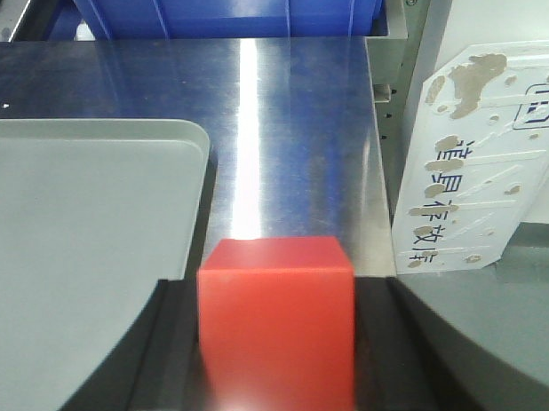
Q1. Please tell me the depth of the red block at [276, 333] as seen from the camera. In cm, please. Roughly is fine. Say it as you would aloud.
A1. Nine centimetres

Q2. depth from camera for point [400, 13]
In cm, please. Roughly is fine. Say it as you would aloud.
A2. Forty-nine centimetres

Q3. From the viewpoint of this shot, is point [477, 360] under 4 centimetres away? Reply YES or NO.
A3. NO

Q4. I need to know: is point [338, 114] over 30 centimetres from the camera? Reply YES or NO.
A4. YES

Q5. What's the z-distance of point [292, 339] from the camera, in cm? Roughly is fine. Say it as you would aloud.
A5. Nine centimetres

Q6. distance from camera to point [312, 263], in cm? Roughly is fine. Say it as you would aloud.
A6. Ten centimetres

